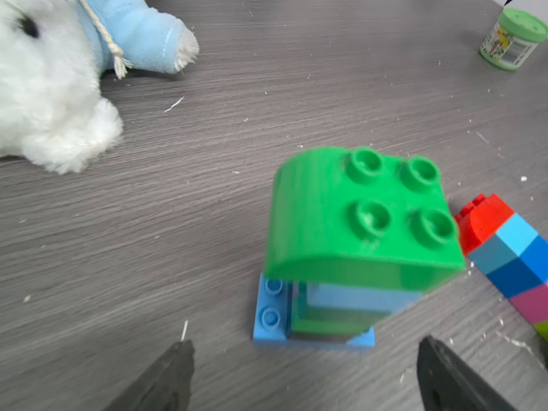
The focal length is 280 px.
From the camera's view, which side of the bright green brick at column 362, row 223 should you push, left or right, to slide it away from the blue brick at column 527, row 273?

Right

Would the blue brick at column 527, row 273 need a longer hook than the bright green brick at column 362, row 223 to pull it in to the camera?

Yes

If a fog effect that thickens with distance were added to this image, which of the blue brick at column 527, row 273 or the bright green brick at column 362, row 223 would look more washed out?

The blue brick

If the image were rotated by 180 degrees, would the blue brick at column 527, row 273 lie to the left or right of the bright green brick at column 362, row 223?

Left

